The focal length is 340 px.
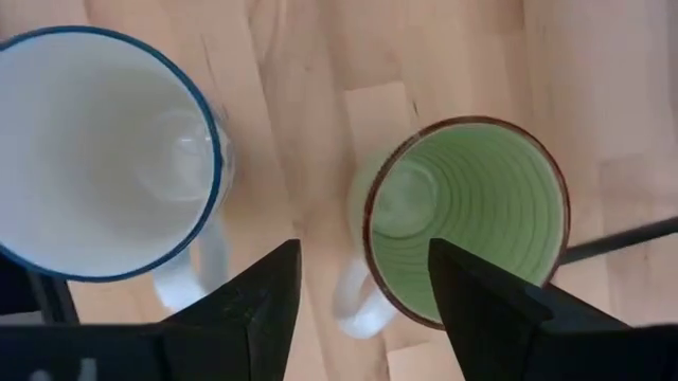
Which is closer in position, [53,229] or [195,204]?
[53,229]

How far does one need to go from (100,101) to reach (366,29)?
0.515 ft

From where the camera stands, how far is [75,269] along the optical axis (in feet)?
0.389

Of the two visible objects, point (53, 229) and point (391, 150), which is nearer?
point (53, 229)

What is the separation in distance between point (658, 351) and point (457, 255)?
0.053 m

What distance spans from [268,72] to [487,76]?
148 millimetres

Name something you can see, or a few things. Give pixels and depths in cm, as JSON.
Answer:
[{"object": "white blue-rimmed mug", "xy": [102, 148], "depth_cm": 17.2}, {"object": "ribbed green mug", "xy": [466, 217], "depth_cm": 20.3}]

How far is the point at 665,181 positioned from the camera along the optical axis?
0.263 metres

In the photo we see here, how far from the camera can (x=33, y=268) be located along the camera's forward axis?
4.53 inches

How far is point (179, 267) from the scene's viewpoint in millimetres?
131

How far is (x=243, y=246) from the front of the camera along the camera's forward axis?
229 mm

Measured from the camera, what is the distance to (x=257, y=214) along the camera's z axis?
228 mm

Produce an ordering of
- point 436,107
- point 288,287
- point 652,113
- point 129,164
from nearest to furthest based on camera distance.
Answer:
point 288,287 → point 129,164 → point 436,107 → point 652,113

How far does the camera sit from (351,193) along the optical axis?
0.234m

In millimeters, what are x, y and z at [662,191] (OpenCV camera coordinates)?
(251, -2, 264)

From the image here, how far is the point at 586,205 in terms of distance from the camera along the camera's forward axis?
258mm

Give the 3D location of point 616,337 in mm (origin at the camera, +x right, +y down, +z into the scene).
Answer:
(37, 19, 45)
